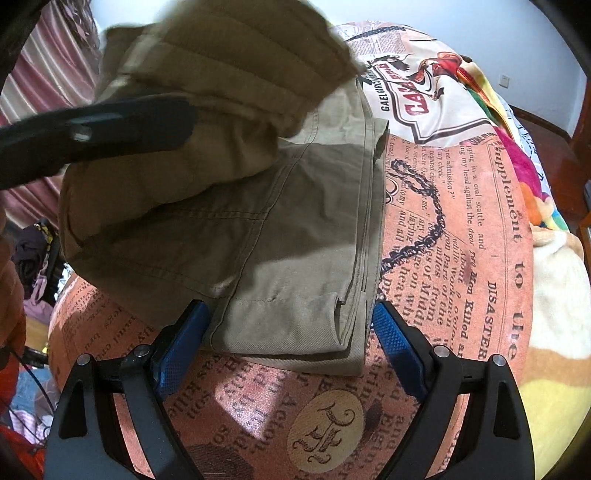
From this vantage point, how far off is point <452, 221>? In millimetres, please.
168

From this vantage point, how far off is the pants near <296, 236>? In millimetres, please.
133

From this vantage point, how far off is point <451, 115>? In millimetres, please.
216

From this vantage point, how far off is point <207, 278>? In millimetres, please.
121

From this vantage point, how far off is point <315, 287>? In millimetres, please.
114

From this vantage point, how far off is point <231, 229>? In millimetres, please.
140

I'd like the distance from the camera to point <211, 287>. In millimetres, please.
118

